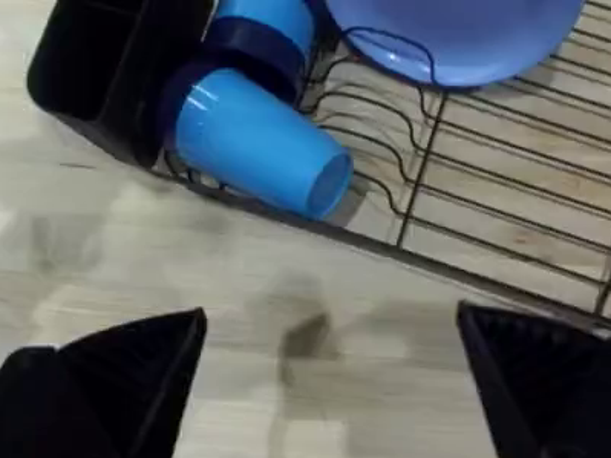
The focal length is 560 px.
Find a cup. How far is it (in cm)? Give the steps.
Position in the image: (241, 137)
Opposite edges: (168, 88), (337, 202)
Size in the image = sqrt((337 - 168)**2 + (202 - 88)**2) = 204 px
Actual size ~ 13.3 cm
Distance from the camera = focal length * actual size / size in the image = 560 * 13.3 / 204 = 36.5 cm
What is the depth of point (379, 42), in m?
0.43
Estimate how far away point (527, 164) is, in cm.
45.5
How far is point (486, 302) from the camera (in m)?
0.44
